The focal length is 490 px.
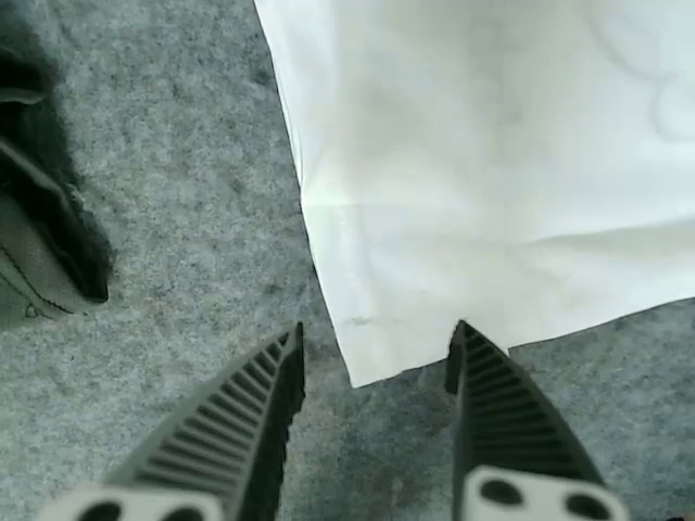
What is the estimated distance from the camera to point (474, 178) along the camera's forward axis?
0.538 feet

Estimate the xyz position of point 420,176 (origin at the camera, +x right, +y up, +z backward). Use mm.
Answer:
(27, 27, -162)

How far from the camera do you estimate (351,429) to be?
0.21 meters

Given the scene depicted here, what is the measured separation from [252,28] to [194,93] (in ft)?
0.09

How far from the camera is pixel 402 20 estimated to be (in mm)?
140

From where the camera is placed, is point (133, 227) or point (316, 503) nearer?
point (133, 227)

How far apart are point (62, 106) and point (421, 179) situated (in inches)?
4.48

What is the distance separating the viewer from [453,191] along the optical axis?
0.538 feet

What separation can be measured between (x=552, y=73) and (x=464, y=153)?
0.03 meters

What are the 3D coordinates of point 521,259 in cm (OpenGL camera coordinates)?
(6.7, -0.1, -18.0)

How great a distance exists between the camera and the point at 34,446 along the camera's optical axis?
0.22 m

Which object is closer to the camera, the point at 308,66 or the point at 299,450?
the point at 308,66

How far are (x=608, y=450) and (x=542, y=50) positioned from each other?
190 millimetres

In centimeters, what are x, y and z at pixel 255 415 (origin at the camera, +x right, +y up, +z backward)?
(-1.6, -3.0, -9.6)

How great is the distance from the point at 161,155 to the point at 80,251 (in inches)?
1.68

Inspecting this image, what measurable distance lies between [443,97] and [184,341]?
131 millimetres

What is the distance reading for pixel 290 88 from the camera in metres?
0.15

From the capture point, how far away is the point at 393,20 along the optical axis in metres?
0.14

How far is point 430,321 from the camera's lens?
0.19 meters

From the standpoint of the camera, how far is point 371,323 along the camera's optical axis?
18.9 centimetres
